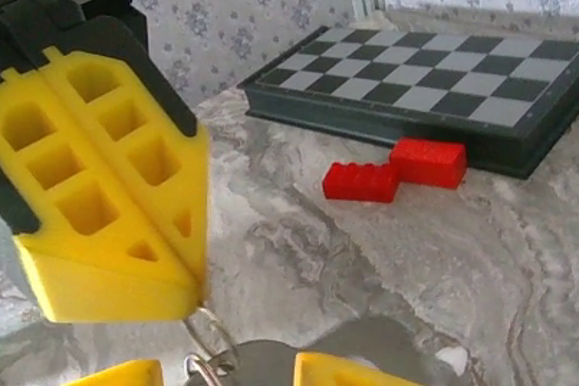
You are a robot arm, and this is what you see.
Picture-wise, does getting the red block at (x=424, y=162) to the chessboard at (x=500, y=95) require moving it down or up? Up.
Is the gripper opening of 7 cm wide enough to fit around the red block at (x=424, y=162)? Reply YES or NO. YES.
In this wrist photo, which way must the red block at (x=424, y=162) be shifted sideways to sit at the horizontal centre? Left.
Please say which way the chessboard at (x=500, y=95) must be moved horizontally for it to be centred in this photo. Left.
